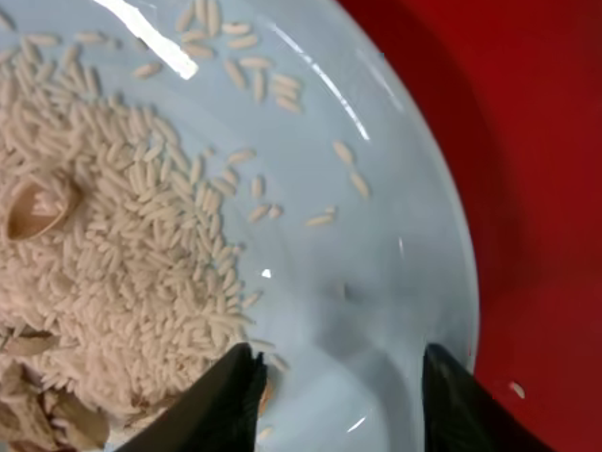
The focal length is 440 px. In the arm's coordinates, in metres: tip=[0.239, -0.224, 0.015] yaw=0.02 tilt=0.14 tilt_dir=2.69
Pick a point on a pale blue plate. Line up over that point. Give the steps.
Pale blue plate: at (355, 237)
Going straight down, the gripper lands at: (347, 320)
Error right in the image ≈ 0.001 m
Error up in the image ≈ 0.023 m
Image right, in the arm's axes = (cos(yaw), sin(yaw)) = (cos(0.02), sin(0.02)) = (1.000, 0.020)
Image up, in the arm's axes = (-sin(yaw), cos(yaw)) = (-0.020, 1.000)
Move = error right × image right + error up × image up = 0.001 × (1.000, 0.020) + 0.023 × (-0.020, 1.000) = (0.001, 0.023) m
Target = tip + move = (0.239, -0.224) + (0.001, 0.023) = (0.240, -0.201) m
Length of the move = √(0.001² + 0.023²) = 0.023 m
Already lined up (within 0.02 m)? 0.023 ≥ 0.02, so no
